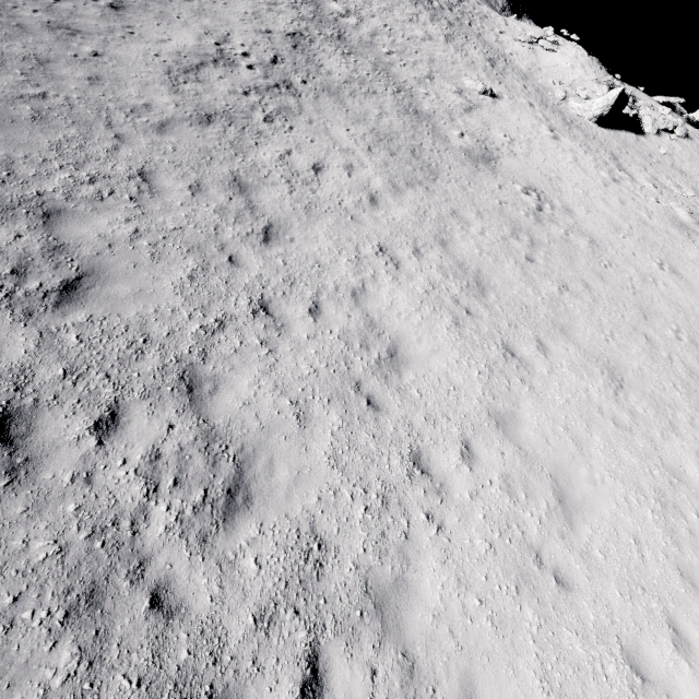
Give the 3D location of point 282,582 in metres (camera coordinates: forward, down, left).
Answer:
(4.50, 3.00, 0.86)

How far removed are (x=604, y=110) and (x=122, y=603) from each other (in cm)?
3545

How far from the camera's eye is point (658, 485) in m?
7.32

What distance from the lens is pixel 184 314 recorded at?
6.18m

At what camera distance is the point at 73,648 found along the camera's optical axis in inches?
137

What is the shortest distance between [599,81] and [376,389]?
124ft

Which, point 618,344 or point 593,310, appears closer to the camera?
point 618,344

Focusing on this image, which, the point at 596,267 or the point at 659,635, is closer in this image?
the point at 659,635

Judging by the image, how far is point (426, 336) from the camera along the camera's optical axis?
812 centimetres

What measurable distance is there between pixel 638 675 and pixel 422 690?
3.48 m

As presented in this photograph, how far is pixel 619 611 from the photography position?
5.65 m

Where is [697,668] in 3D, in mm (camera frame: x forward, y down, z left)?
(5414, 4949, -5389)

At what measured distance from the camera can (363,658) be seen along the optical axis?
4.36 meters

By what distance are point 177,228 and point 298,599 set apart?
22.7 ft

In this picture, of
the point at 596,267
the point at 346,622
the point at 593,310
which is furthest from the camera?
the point at 596,267

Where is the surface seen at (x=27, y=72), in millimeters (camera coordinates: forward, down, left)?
(7801, -6180, 7179)

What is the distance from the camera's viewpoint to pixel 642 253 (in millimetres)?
14070

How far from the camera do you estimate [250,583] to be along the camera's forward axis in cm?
438

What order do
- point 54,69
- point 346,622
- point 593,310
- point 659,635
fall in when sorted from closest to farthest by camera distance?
point 346,622
point 659,635
point 54,69
point 593,310

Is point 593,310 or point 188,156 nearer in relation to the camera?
point 188,156

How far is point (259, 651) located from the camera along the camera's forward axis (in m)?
4.04

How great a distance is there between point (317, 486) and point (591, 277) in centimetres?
1168

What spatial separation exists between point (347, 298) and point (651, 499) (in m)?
7.51
